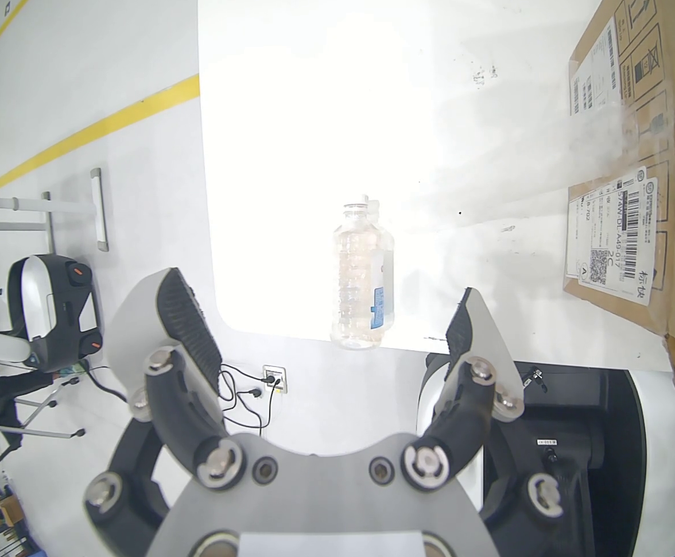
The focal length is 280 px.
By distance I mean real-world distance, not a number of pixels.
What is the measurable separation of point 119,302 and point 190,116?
105.1 centimetres

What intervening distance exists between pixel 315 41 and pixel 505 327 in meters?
0.440

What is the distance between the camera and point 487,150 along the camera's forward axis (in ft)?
0.987

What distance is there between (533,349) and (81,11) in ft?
8.640

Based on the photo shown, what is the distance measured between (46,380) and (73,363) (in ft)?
1.321

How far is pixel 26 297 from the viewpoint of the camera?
131.2 cm

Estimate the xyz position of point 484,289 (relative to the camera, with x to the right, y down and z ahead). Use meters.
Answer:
(0.168, 0.013, 0.316)

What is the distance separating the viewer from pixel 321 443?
111.3cm

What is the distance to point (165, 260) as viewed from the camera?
4.161 feet

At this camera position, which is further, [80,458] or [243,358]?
[80,458]

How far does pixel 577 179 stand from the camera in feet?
0.846

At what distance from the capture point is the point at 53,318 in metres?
1.353

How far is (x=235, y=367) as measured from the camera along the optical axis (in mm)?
1214

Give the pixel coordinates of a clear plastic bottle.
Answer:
(364, 274)

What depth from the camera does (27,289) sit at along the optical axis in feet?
4.314

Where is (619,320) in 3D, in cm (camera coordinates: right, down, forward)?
(28.8, 4.3, 27.2)

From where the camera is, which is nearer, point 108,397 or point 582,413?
point 582,413

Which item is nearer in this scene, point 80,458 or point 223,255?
point 223,255
